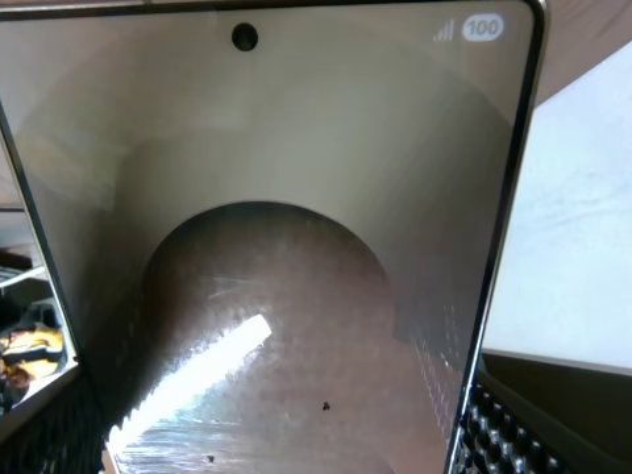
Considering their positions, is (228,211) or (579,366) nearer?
(228,211)

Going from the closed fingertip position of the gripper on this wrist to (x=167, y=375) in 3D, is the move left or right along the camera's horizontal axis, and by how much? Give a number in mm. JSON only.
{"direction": "left", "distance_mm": 24}

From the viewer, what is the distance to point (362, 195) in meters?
0.07

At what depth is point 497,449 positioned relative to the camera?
86mm

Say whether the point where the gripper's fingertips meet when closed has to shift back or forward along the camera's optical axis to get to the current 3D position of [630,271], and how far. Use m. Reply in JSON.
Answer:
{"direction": "forward", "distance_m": 0.437}

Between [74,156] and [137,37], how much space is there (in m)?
0.02

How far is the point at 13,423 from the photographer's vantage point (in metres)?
0.07

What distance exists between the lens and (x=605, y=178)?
1.736 feet

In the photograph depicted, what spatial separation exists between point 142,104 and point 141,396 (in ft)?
0.20

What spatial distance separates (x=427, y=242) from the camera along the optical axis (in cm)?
7.6

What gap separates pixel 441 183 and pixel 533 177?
649mm

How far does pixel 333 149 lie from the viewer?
69 millimetres

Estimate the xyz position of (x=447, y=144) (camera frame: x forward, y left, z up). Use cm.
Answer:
(6.9, -2.0, 1.5)

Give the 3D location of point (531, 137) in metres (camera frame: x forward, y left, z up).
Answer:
(0.624, -0.304, 0.141)

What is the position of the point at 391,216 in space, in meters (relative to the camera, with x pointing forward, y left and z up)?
(0.074, -0.013, 0.004)

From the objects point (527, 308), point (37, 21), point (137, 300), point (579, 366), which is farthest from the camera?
point (527, 308)

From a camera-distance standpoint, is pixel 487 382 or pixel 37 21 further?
pixel 487 382

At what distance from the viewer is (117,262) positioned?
0.253ft

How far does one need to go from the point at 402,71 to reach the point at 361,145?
0.01 meters

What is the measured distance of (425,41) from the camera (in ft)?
0.20

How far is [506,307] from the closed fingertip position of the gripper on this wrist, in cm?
78.9

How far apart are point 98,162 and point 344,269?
4.6 cm

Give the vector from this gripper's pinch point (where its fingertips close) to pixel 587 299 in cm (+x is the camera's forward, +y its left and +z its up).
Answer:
(51.1, -37.8, -5.2)

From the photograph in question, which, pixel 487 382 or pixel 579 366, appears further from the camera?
pixel 579 366

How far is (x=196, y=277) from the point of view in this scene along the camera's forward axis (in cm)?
7.9

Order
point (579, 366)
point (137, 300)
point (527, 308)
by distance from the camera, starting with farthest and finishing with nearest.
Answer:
1. point (527, 308)
2. point (579, 366)
3. point (137, 300)
